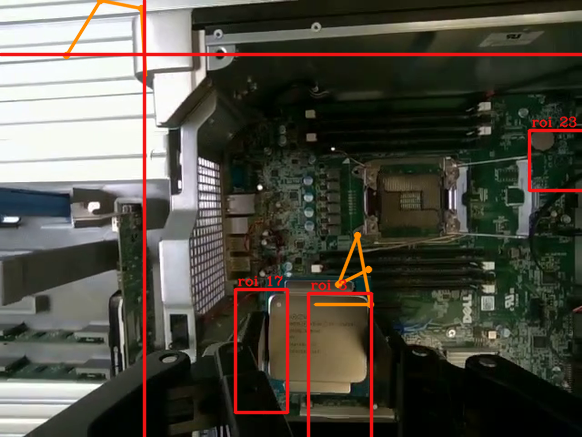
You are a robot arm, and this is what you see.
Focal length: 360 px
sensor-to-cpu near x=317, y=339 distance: 141 millimetres
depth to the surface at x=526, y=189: 316 millimetres
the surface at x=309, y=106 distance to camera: 328 millimetres
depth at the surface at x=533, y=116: 313 millimetres
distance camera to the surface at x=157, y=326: 358 millimetres
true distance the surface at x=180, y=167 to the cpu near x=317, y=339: 123 millimetres
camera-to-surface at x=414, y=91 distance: 306 millimetres
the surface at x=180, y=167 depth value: 203 millimetres
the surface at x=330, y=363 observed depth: 140 millimetres
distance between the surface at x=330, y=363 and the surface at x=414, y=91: 253 millimetres
